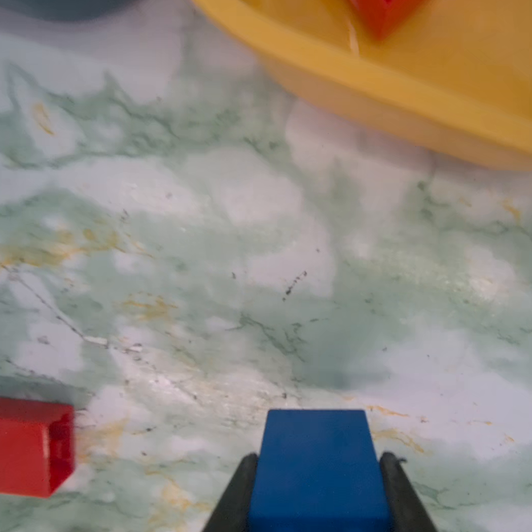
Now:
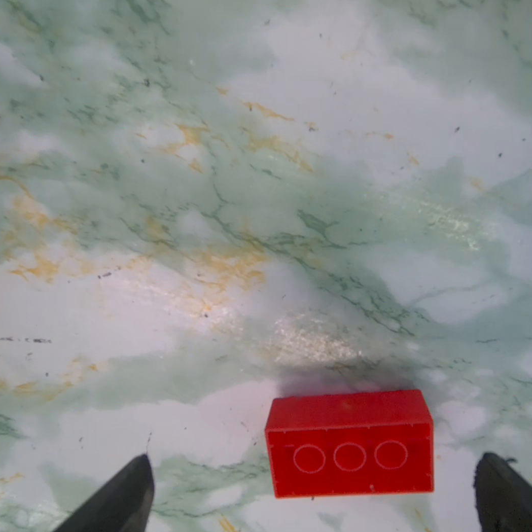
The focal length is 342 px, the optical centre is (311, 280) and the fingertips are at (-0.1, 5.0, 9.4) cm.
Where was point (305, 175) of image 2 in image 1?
[418, 454]
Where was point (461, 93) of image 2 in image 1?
out of view
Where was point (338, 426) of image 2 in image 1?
out of view
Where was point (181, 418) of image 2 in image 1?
out of view
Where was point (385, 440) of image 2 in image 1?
out of view
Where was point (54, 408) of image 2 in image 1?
out of view
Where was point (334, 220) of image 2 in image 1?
[444, 487]
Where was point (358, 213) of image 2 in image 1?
[465, 481]
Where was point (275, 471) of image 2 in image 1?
out of view
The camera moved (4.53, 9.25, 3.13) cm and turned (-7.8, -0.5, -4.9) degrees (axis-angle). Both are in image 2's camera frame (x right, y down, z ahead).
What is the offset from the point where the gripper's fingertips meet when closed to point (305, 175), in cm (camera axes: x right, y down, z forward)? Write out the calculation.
Match in image 1: (418, 454)
Lens distortion: small
Without the rotation = (418, 454) rotated by (7.8, 0.5, 4.9) degrees = (402, 407)
Disparity in y = 407 − 175 = 232 px
Pixels from centre = 407 − 280 = 127 px
Depth = (focal length × move down − pixels from centre × move ahead) ÷ disparity = (342 × 9.25 − 127 × 3.13) ÷ 232 = (3163.5 − 397.51) ÷ 232 = 2765.99 ÷ 232 = 11.9 cm
Right of the camera ≈ -0.2 cm
Down from the camera ≈ -3.5 cm
From the fingertips = (right, down, depth) − fingertips = (-0.2, -3.5, 11.9) − (-0.1, 5.0, 9.4) = (-0.1, -8.5, 2.5) cm
Between the fingers? no
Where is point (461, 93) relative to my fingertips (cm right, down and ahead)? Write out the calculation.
Match in image 1: out of view, so can't triangulate
Depth by eye ≈ 11.8 cm
Right of the camera ≈ 5.1 cm
Down from the camera ≈ -6.1 cm
From the fingertips = (right, down, depth) − fingertips = (5.1, -6.1, 11.8) − (-0.1, 5.0, 9.4) = (5.2, -11.1, 2.4) cm
Between the fingers? no
